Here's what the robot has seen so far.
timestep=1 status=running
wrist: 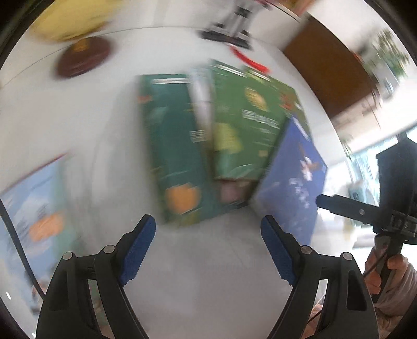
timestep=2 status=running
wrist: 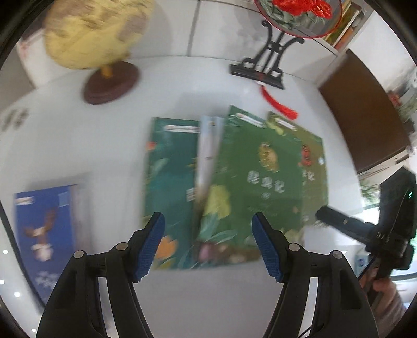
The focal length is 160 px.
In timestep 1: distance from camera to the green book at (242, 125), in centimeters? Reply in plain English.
The green book at (242, 125) is at a depth of 21.0 centimeters.
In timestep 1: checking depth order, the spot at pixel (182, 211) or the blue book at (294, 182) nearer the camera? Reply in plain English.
In the depth comparison of the spot at pixel (182, 211) and the blue book at (294, 182), the closer one is the spot at pixel (182, 211).
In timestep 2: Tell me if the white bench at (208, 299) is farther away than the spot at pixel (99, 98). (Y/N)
N.
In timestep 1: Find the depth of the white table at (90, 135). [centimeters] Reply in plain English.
Along the camera's viewing axis, the white table at (90, 135) is 15.7 centimeters out.
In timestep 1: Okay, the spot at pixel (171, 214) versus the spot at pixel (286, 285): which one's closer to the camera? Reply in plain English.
Checking the spot at pixel (171, 214) against the spot at pixel (286, 285), the one with less depth is the spot at pixel (171, 214).
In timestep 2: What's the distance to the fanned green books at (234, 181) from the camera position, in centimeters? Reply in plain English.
The distance from the camera to the fanned green books at (234, 181) is 21.1 centimeters.
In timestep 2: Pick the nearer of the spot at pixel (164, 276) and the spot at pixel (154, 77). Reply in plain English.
Checking the spot at pixel (164, 276) against the spot at pixel (154, 77), the one with less depth is the spot at pixel (164, 276).
